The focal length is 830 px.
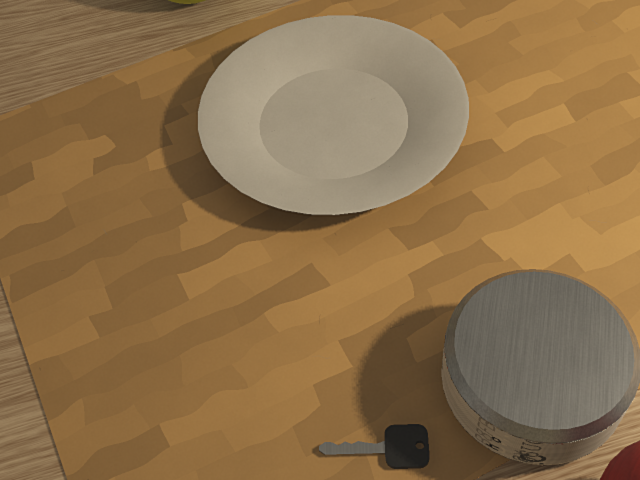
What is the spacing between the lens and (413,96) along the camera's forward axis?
1.606 ft

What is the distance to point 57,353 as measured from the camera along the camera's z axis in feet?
1.363

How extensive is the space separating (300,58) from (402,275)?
0.541 feet

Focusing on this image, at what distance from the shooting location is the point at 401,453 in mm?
371

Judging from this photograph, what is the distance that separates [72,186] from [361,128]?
170mm

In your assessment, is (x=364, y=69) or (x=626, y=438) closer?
(x=626, y=438)

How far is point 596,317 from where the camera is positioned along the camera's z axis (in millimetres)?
367

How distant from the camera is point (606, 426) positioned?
0.342 metres

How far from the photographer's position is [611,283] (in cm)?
41.6

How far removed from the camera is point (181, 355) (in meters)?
0.410

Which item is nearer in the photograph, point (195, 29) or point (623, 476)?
point (623, 476)

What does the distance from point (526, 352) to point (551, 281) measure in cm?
3.9

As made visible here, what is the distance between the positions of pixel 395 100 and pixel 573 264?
14.6cm

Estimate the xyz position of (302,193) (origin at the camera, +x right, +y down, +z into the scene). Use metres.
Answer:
(-0.009, -0.025, 0.447)

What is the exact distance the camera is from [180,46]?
53.9 centimetres

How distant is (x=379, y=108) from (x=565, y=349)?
0.195 m

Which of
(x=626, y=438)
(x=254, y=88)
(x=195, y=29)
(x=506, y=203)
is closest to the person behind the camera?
(x=626, y=438)

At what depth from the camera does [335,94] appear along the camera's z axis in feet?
1.637

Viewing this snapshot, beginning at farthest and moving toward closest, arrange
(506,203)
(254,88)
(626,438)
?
1. (254,88)
2. (506,203)
3. (626,438)

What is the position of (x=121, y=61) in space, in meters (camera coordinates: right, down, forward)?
(-0.128, -0.115, 0.536)

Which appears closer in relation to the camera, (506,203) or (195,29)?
(506,203)

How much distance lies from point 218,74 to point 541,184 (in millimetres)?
200

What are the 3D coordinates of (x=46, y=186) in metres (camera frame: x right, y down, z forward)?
(-0.158, -0.031, 0.478)
